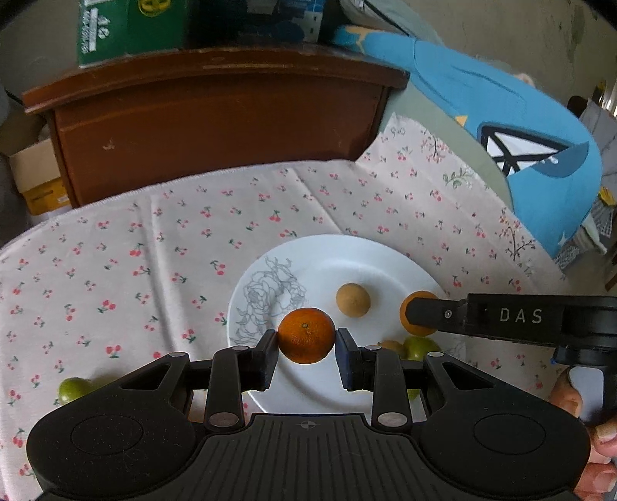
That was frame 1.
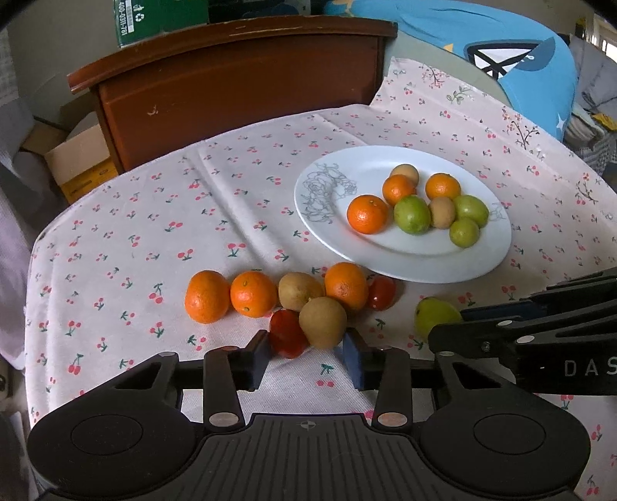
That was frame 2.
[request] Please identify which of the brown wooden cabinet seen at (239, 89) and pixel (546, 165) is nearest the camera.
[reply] Pixel (546, 165).
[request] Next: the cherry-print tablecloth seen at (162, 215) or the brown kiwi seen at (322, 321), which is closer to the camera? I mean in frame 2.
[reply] The brown kiwi.
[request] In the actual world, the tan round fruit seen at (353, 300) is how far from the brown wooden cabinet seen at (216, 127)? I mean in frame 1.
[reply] 24.7 cm.
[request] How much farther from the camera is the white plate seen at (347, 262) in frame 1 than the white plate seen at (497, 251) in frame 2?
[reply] 8.1 cm.
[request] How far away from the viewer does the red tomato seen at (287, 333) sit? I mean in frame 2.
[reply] 15.0 cm.
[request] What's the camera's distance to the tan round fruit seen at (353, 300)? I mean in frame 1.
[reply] 22.4 cm.
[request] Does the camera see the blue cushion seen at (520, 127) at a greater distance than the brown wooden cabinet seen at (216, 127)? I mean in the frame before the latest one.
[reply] No.
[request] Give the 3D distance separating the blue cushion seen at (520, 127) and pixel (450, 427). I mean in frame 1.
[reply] 32.0 cm.
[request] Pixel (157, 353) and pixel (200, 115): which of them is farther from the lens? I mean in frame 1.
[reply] Pixel (200, 115).
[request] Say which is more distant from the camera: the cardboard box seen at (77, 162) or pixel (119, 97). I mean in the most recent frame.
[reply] The cardboard box seen at (77, 162).
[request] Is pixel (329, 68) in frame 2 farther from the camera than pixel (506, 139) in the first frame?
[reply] Yes.
